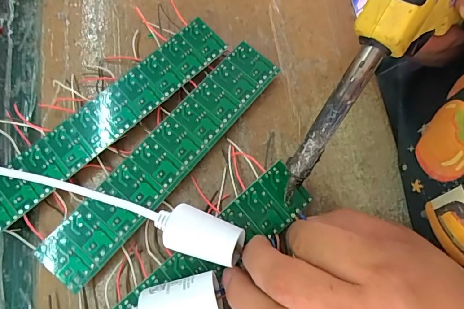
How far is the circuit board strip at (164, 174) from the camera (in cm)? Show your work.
Edges: (266, 57), (53, 273)
Physical size ≈ 21.5 cm
Size in the image = √((266 − 53)² + (273 − 57)²) = 303 px
Focal length ≈ 350 px
Distance from the camera = focal length × physical size ÷ size in the image = 350 × 21.5 ÷ 303 = 24.8 cm
